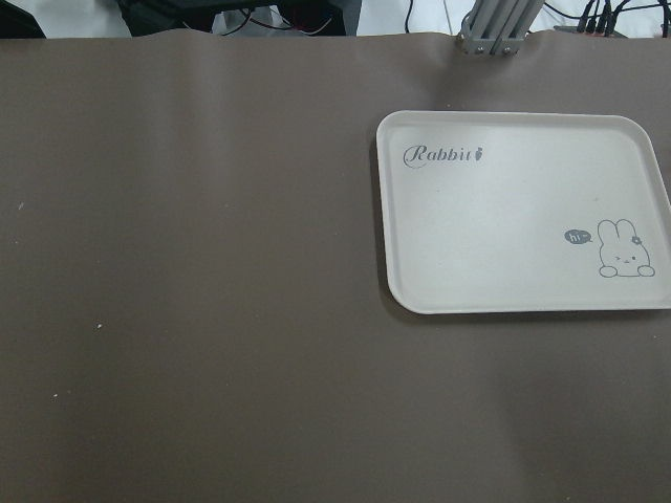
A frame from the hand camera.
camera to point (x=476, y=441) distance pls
42.1 cm

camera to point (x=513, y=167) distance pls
51.9 cm

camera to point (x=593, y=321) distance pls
47.0 cm

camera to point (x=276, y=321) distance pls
44.2 cm

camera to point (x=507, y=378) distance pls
44.3 cm

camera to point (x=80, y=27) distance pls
65.9 cm

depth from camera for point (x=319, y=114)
52.3 cm

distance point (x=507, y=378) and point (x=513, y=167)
22.2 cm

